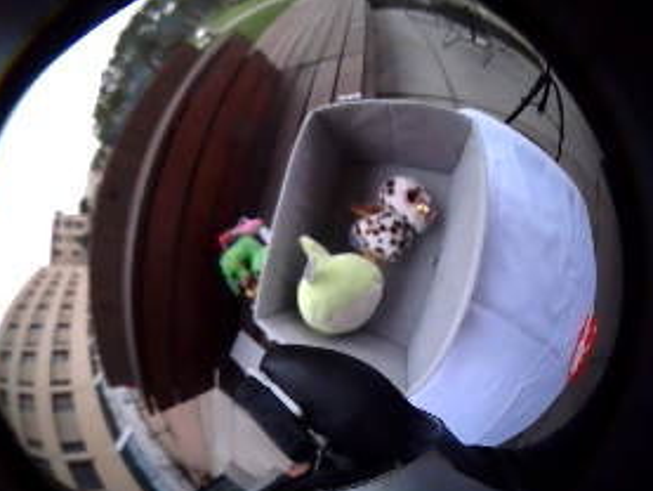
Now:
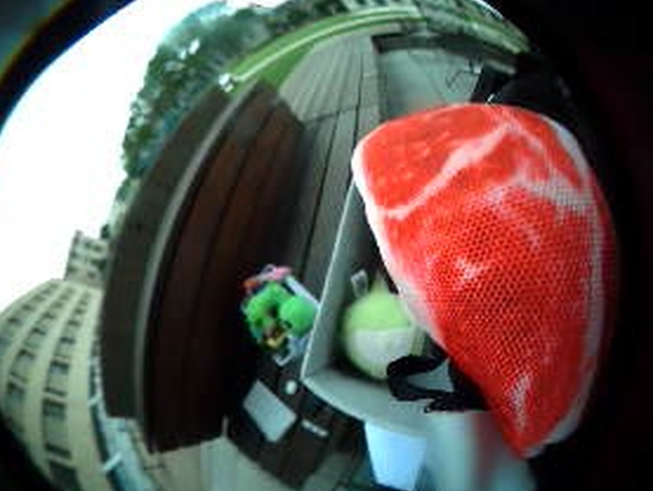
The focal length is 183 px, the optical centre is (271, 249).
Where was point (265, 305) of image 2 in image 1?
[239, 258]
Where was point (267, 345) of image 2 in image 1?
[245, 296]
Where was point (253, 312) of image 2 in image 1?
[228, 265]
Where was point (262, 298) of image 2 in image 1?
[235, 251]
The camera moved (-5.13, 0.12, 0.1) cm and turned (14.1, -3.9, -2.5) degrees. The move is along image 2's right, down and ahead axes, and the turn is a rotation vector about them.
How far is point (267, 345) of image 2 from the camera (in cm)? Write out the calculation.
Same point in image 1: (245, 296)
Lens distortion: too large to triangulate
Depth ~ 70.3 cm
